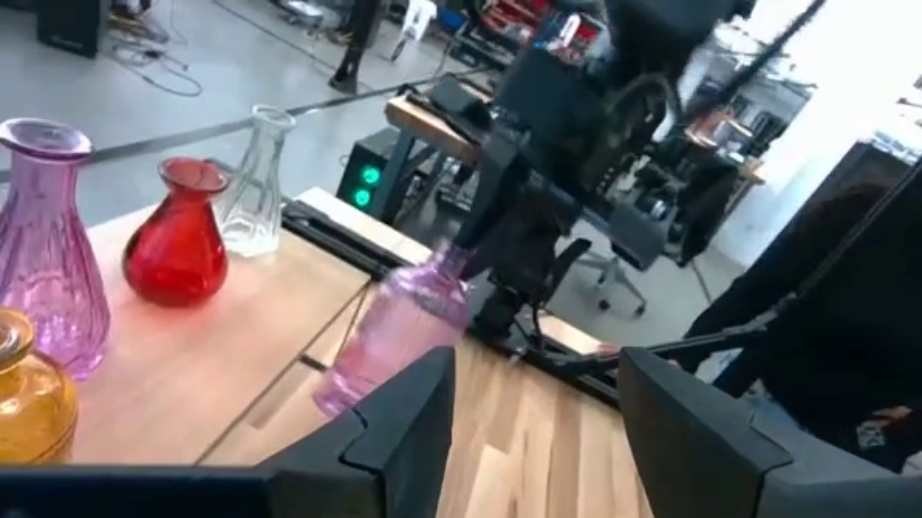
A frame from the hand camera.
If the picture loses rows of pixels from its top, does the yellow vase at x=39, y=404 outlast the tall fluted pink vase at x=50, y=271?
yes
When a scanner sweeps this picture from top to bottom, does it reach the yellow vase at x=39, y=404 earlier than the tall fluted pink vase at x=50, y=271?
no
